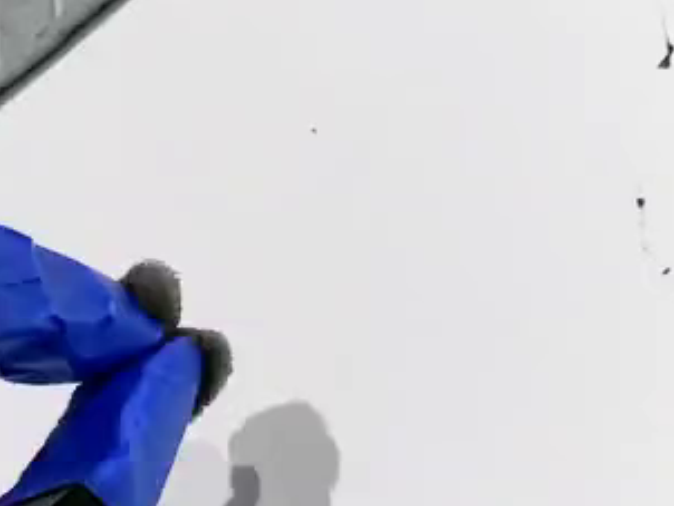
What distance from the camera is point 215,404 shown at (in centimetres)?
16.9

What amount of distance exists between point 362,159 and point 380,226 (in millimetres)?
13

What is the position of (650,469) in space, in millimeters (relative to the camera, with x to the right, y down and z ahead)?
(37, 25, 122)

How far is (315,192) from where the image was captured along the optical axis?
170 mm

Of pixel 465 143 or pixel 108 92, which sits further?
pixel 108 92

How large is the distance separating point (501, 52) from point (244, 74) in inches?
2.22

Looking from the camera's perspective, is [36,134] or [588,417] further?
[36,134]

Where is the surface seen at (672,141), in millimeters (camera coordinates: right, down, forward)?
(43, -14, 133)

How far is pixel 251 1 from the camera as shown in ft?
0.65

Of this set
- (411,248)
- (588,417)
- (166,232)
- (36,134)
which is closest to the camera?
(588,417)

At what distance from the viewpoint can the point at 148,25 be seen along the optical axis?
21.7 cm

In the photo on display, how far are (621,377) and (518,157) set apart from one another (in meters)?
0.04

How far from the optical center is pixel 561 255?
0.14 meters

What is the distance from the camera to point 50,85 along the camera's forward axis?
23.6 cm

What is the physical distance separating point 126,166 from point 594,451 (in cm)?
11.8

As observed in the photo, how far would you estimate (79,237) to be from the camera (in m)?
0.21

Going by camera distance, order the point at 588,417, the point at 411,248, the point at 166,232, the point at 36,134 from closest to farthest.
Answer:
the point at 588,417, the point at 411,248, the point at 166,232, the point at 36,134

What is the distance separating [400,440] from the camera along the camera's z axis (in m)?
0.14

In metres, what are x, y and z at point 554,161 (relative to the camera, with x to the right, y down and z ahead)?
(0.030, -0.013, 0.142)

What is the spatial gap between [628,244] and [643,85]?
0.02 metres

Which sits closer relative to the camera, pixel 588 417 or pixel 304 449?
pixel 588 417

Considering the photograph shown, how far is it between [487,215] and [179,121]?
0.08 metres

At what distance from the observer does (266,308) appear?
0.553 ft
